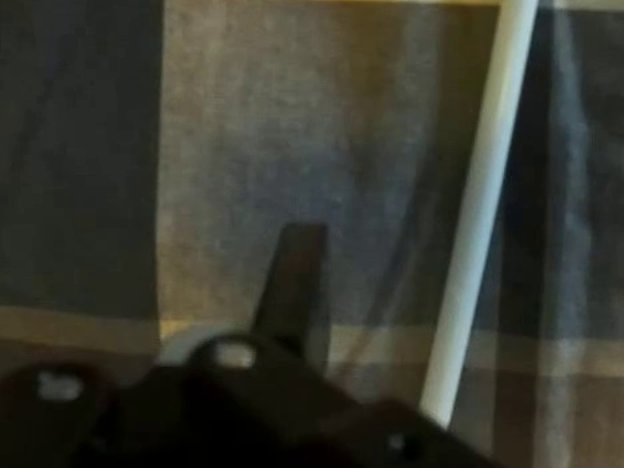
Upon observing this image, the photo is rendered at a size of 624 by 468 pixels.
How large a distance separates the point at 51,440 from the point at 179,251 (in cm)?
11.6

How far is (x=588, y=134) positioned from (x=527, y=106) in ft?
0.047

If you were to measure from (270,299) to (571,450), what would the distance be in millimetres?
115

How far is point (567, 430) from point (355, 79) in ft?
0.299

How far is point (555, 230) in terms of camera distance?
8.13 inches

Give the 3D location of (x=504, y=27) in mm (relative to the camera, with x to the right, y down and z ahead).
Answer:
(40, -43, 196)

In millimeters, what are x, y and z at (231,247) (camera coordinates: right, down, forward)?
(-17, 3, 216)

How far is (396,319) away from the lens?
0.707ft

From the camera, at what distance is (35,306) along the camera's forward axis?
22.5 cm

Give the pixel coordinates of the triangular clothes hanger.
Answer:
[514,63]

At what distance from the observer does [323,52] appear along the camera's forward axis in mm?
204

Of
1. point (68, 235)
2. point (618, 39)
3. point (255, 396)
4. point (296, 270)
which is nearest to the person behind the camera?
point (255, 396)

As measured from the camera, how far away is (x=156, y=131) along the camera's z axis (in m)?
0.211

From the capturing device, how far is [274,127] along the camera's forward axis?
0.684 ft

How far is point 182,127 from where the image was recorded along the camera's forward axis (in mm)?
211

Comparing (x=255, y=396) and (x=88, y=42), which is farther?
(x=88, y=42)

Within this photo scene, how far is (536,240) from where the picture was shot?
0.207m

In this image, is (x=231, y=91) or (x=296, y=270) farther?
(x=231, y=91)
